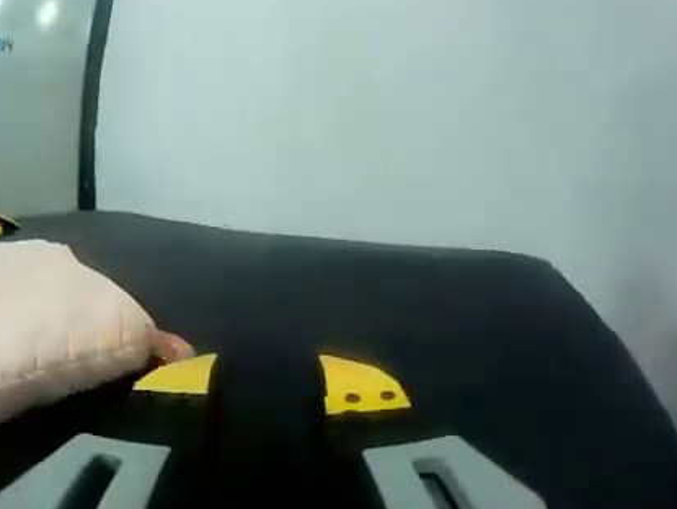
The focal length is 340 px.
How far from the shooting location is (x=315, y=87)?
0.61 m

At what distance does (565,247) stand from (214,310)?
53.3 centimetres

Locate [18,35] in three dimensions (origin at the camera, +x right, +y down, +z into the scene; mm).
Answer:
(-948, -639, 536)

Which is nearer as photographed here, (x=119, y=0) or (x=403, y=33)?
(x=403, y=33)

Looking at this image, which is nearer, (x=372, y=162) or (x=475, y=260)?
(x=475, y=260)

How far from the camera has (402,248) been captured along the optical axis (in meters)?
0.58

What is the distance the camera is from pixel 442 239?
580 mm

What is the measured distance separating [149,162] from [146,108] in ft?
0.52

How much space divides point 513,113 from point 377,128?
0.797 ft

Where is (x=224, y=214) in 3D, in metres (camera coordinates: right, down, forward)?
(-0.258, -0.088, 0.750)

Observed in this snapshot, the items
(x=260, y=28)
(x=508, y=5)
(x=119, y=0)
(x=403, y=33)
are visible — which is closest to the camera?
(x=508, y=5)

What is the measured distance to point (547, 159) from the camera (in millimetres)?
472

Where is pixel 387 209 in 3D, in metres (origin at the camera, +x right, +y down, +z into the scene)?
(0.088, -0.078, 0.610)

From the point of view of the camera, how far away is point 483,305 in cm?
31.8

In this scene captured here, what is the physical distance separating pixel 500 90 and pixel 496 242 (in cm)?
24.7

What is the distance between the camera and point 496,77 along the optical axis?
1.539 feet

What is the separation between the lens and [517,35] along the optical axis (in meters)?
0.42

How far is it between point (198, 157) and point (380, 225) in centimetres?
46.3

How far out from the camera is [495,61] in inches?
18.16

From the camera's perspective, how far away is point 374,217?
2.045 feet

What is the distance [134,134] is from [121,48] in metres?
0.33

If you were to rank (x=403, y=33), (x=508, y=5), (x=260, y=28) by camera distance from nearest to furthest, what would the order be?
(x=508, y=5) → (x=403, y=33) → (x=260, y=28)
